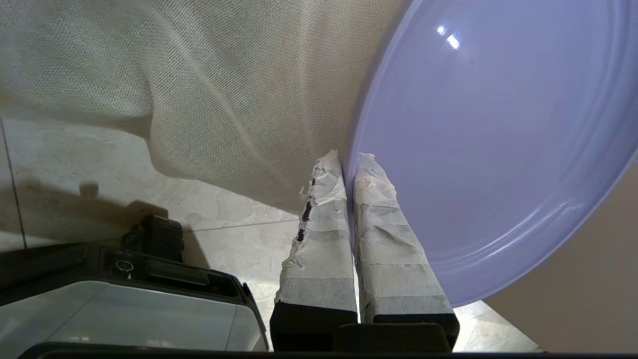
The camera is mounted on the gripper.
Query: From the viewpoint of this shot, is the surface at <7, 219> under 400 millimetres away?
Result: no
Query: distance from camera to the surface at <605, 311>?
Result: 215 millimetres
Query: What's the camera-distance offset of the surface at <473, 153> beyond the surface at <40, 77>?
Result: 66 millimetres
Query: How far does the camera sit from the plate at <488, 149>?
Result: 177 millimetres
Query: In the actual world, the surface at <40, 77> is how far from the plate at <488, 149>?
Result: 201 millimetres
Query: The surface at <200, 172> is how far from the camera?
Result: 158 millimetres
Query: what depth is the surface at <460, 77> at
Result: 151 millimetres
